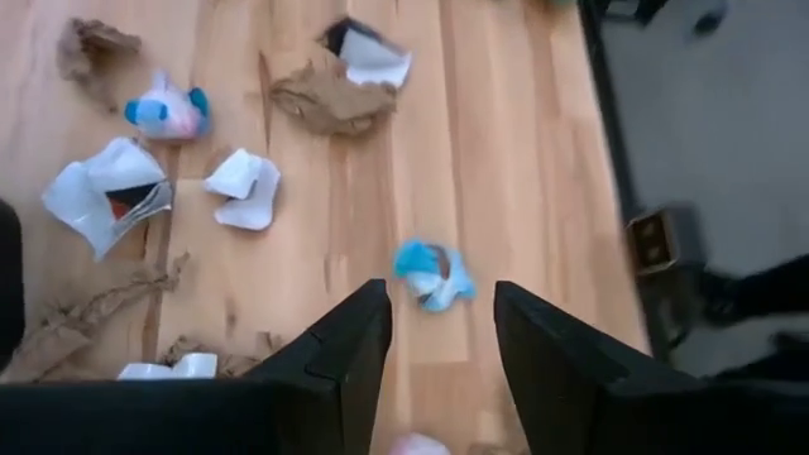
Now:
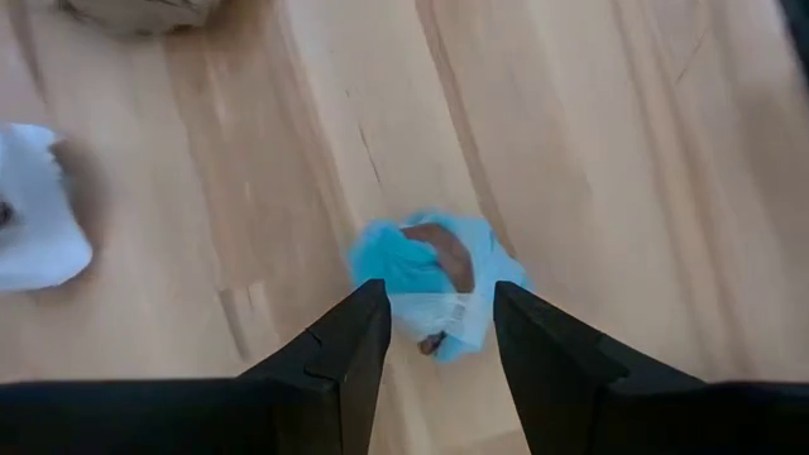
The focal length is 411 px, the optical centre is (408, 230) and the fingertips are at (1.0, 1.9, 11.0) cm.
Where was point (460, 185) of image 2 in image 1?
[451, 234]
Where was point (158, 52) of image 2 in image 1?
[326, 141]
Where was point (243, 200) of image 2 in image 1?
[348, 216]
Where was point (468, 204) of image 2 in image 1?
[453, 243]
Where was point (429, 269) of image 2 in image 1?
[432, 259]
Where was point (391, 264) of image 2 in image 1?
[417, 254]
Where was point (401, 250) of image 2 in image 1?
[422, 249]
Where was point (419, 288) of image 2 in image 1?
[425, 270]
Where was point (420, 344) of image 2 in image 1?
[418, 298]
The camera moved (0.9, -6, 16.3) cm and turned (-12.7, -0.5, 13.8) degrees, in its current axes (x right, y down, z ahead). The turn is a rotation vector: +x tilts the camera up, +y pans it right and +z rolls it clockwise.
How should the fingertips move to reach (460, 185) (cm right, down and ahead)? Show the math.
Match in image 1: (451, 234)
Lens distortion: small
Corrected for the turn = (451, 234) rotated by (12.7, 0.5, -13.8) degrees = (444, 131)
Shift in y = 131 - 185 = -54 px
Pixels from centre = 131 - 230 = -99 px
Depth = (focal length * move down - pixels from centre * move ahead) / shift = (411 * (-6) - (-99) * 16.3) / (-54) = (-2466 - (-1613.7)) / (-54) = -852.3 / (-54) = 15.8 cm
Right of the camera = (x - centre x) * depth / focal length = (460 - 408) * 15.8 / 411 = 2.0 cm
Down from the camera = (y - centre y) * depth / focal length = (185 - 230) * 15.8 / 411 = -1.7 cm
From the fingertips = (right, down, depth) - fingertips = (2.0, -1.7, 15.8) - (1.0, 1.9, 11.0) = (1.0, -3.6, 4.8) cm
Between the fingers? no
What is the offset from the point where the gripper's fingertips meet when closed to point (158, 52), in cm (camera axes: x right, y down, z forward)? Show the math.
Match in image 1: (326, 141)
Lens distortion: small
Corrected for the turn = (326, 141) rotated by (12.7, 0.5, -13.8) degrees = (292, 64)
Shift in x = 292 - 158 = 134 px
Pixels from centre = 292 - 408 = -116 px
Depth = (focal length * move right - pixels from centre * move ahead) / shift = (411 * 0.9 - (-116) * 16.3) / 134 = (369.9 - (-1890.8)) / 134 = 2260.7 / 134 = 16.9 cm
Right of the camera = (x - centre x) * depth / focal length = (158 - 408) * 16.9 / 411 = -10.3 cm
Down from the camera = (y - centre y) * depth / focal length = (52 - 230) * 16.9 / 411 = -7.3 cm
From the fingertips = (right, down, depth) - fingertips = (-10.3, -7.3, 16.9) - (1.0, 1.9, 11.0) = (-11.3, -9.2, 5.9) cm
Between the fingers? no
